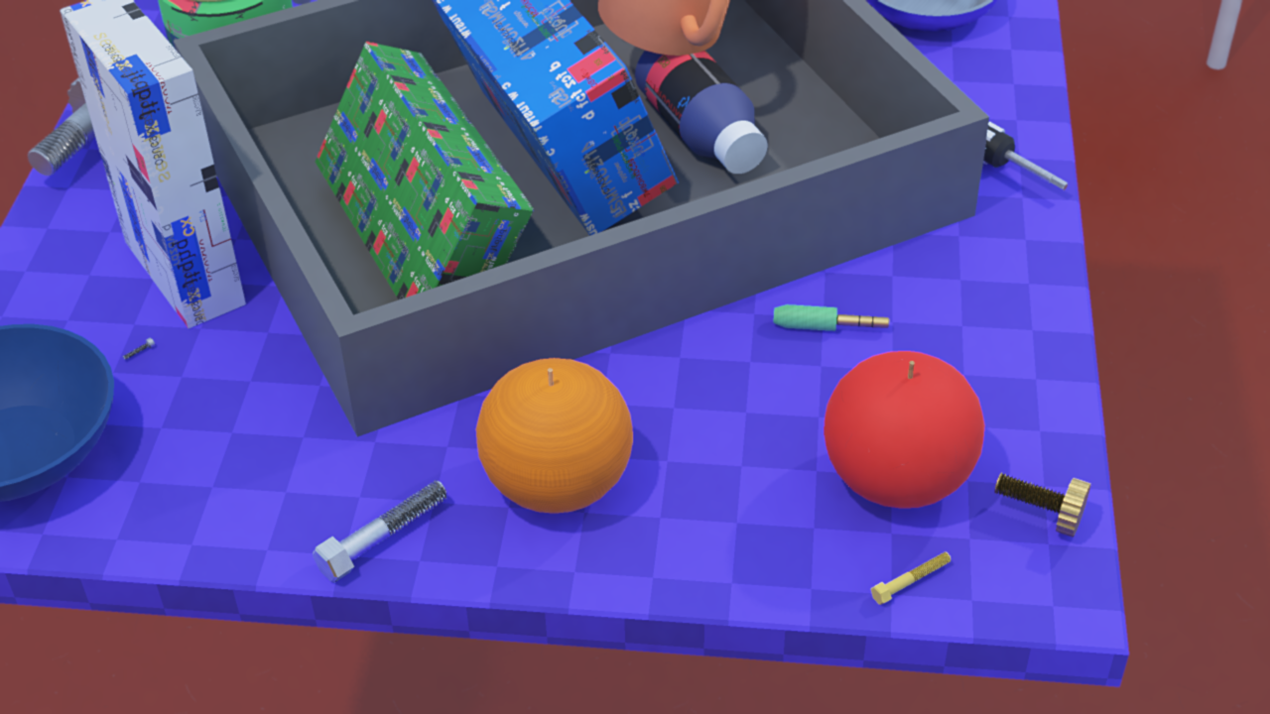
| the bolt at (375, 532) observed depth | 91.7 centimetres |
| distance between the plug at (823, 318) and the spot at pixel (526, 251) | 18.6 centimetres |
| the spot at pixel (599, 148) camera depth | 105.0 centimetres |
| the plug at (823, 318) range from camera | 102.8 centimetres |
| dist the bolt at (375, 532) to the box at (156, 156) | 23.5 centimetres |
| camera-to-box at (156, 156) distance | 96.3 centimetres |
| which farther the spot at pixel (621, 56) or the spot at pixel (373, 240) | the spot at pixel (621, 56) |
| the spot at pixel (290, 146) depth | 116.4 centimetres |
